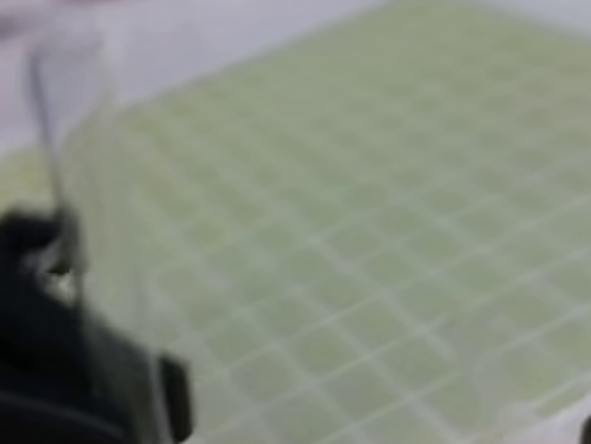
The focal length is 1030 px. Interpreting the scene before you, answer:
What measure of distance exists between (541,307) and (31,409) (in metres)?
0.440

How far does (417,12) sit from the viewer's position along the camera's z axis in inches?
43.06

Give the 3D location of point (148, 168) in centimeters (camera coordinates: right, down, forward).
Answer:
(-13.0, -4.7, 90.9)

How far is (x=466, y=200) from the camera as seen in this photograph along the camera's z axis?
2.468 ft

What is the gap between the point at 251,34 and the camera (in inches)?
45.26

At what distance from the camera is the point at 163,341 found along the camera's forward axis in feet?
2.220

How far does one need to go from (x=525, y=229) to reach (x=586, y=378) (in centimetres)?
15.9

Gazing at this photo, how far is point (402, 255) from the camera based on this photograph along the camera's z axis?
0.709 m

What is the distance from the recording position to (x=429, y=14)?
1.082 metres

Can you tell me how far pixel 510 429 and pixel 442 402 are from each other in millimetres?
43

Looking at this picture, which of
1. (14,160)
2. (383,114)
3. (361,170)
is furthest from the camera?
(14,160)

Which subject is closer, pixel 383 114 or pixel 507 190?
pixel 507 190

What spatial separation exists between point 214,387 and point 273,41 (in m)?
0.570

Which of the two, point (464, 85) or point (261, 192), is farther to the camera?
point (464, 85)

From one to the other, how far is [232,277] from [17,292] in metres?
0.453

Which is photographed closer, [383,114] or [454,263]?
[454,263]

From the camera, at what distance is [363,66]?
3.293ft

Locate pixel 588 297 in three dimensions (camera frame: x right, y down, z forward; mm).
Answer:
(177, 46, 627)

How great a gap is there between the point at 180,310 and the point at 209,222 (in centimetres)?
11.7

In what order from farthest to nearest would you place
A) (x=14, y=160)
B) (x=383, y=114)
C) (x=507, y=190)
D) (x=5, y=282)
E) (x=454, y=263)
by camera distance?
(x=14, y=160) → (x=383, y=114) → (x=507, y=190) → (x=454, y=263) → (x=5, y=282)

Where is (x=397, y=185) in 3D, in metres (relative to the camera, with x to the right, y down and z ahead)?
(0.078, -0.028, 0.793)

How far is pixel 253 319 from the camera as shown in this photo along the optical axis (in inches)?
26.73

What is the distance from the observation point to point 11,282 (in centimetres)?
28.1
